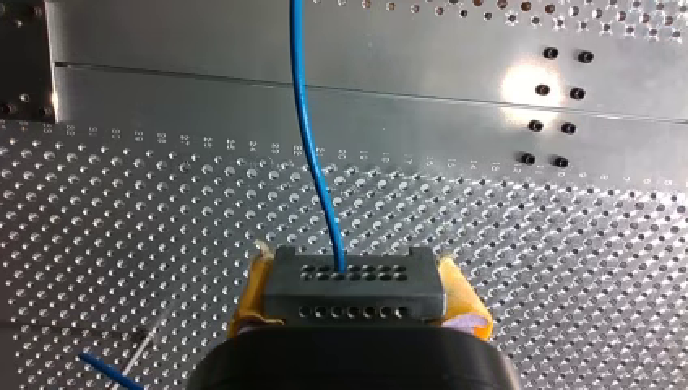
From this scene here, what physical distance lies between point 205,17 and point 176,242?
0.204 meters

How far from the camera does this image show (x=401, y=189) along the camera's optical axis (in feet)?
1.474

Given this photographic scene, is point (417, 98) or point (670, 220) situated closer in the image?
point (417, 98)

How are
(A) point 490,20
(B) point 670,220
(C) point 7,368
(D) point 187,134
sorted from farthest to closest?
(C) point 7,368
(B) point 670,220
(D) point 187,134
(A) point 490,20

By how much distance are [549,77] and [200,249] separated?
13.76 inches

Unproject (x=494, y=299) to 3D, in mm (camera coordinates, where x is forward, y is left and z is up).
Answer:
(484, -146, -90)

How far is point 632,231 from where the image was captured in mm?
463

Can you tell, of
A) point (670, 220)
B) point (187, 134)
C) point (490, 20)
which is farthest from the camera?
point (670, 220)

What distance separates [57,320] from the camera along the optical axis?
19.19 inches

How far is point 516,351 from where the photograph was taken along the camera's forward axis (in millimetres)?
503

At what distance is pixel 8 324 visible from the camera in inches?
19.22

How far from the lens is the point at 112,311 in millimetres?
486

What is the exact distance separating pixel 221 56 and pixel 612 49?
328 mm

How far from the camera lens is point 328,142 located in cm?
43.4

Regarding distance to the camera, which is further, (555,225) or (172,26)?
(555,225)

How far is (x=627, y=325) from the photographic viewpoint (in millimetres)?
494

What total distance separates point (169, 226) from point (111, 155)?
8.1 cm

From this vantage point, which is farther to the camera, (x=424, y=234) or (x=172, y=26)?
(x=424, y=234)

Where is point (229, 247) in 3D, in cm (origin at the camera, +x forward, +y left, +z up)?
(46.5, 11.1, -3.7)

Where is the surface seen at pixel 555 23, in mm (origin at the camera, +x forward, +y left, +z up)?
(405, -173, 153)

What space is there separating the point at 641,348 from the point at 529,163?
0.240m

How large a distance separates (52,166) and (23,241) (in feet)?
0.270

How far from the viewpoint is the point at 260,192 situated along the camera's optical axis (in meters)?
0.448
